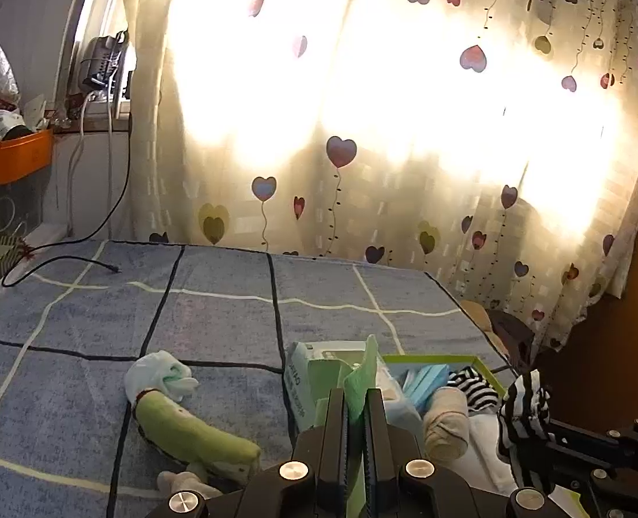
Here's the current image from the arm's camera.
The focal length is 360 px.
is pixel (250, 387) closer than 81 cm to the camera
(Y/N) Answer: Y
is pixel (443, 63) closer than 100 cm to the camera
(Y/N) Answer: Y
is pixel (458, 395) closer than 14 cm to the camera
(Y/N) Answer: N
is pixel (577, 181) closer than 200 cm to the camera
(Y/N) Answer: Y
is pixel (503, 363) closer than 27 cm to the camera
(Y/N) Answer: N
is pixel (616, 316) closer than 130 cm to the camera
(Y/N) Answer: Y
